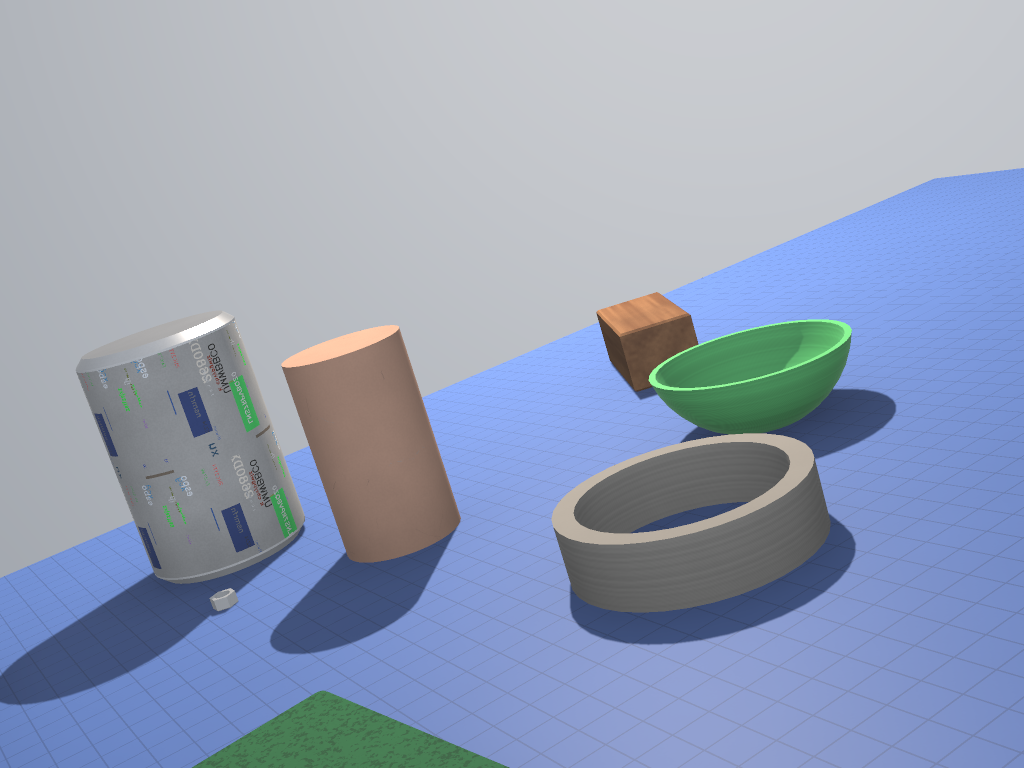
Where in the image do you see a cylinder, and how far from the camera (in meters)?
(372, 444), 0.498 meters

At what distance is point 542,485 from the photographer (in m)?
0.544

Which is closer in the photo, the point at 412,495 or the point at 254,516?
the point at 412,495

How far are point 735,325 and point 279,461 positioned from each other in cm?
29.5

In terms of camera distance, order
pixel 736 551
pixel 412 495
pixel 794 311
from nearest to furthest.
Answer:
pixel 736 551, pixel 412 495, pixel 794 311

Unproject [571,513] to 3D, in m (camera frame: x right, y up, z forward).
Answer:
(0.021, -0.045, 0.426)

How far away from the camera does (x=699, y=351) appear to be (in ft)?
1.885

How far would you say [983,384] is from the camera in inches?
19.76

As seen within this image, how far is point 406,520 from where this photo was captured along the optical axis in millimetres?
506

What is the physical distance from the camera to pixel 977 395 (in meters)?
0.492

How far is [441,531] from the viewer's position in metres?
0.515

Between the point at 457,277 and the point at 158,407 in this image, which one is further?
the point at 457,277

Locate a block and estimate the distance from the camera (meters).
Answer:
(645, 335), 0.641 meters

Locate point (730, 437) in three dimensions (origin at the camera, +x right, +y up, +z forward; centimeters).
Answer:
(8.1, -2.0, 45.5)

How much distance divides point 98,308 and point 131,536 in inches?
110.69

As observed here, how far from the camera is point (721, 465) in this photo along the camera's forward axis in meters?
0.455

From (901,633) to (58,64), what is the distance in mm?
3192

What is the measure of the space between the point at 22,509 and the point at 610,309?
10.684 ft

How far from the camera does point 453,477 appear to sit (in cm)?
59.6
